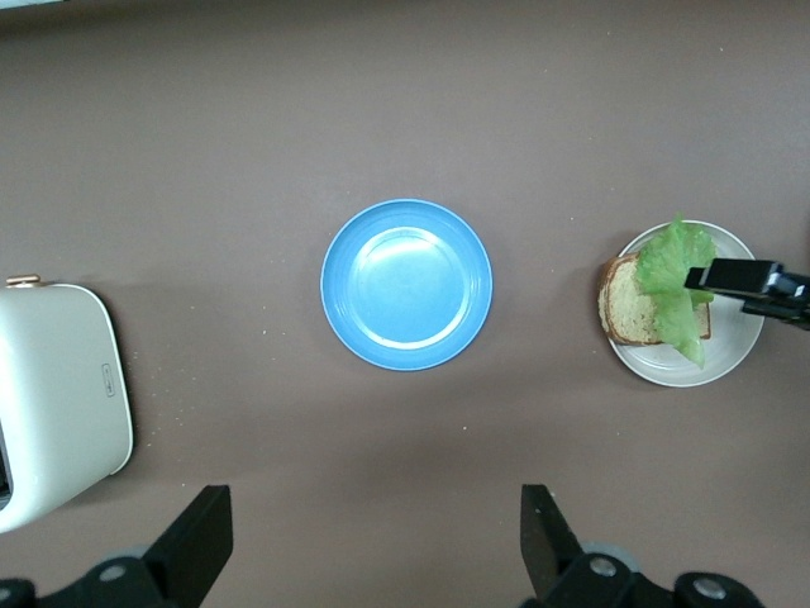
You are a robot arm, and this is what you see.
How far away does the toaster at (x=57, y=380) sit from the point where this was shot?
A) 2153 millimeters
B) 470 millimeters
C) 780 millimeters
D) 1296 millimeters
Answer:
B)
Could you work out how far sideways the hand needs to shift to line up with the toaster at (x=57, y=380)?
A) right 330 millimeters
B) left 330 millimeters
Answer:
B)
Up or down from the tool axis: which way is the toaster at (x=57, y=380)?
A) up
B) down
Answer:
B)
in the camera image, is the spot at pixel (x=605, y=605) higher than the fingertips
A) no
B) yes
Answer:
A)
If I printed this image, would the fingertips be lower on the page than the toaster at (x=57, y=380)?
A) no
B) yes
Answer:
B)
